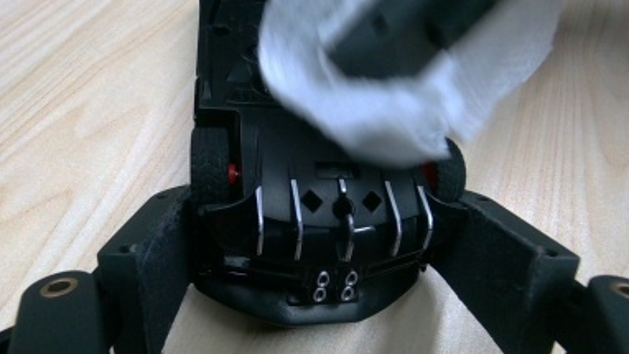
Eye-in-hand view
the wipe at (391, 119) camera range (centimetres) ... 8
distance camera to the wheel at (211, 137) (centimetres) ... 8
